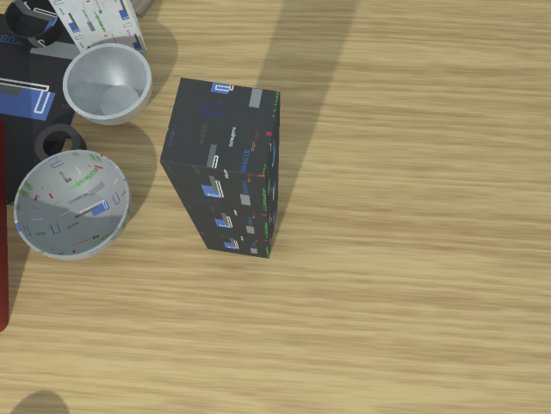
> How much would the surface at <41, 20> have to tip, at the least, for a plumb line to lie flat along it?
approximately 90°
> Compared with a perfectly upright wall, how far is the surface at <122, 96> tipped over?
approximately 90°
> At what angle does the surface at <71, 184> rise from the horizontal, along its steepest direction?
approximately 38°
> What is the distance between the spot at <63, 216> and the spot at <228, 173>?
approximately 12 in
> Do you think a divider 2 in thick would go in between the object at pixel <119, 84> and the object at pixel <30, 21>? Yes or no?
yes
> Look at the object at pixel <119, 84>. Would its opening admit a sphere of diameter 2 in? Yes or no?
yes
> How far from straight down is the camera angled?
approximately 18°
